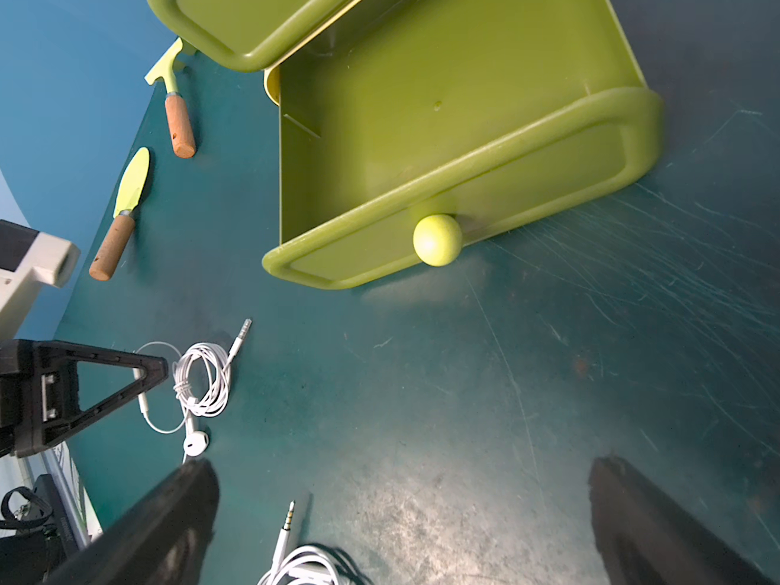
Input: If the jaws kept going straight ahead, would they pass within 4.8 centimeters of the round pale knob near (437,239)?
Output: yes
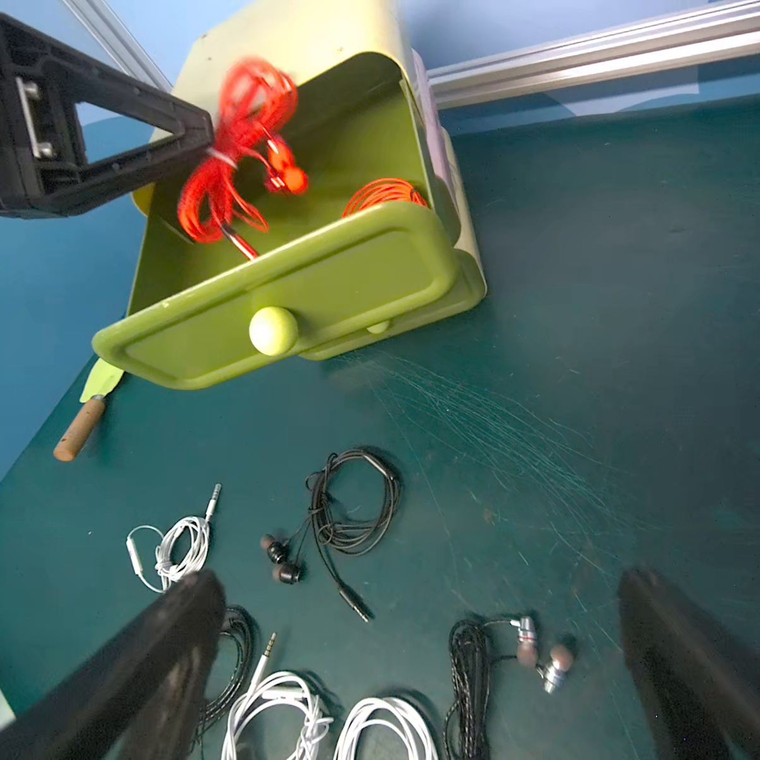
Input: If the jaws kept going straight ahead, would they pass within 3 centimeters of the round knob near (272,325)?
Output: no
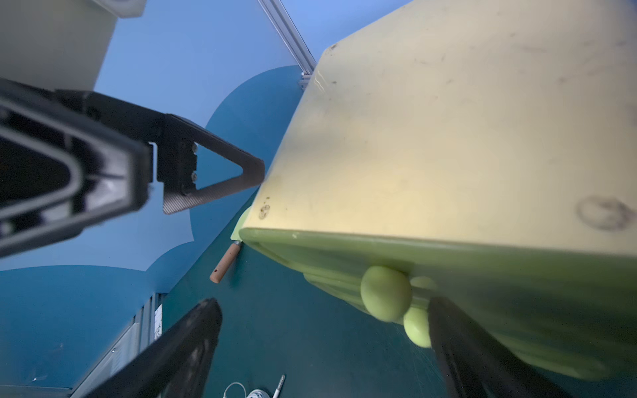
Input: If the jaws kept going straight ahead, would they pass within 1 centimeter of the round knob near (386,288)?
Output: no
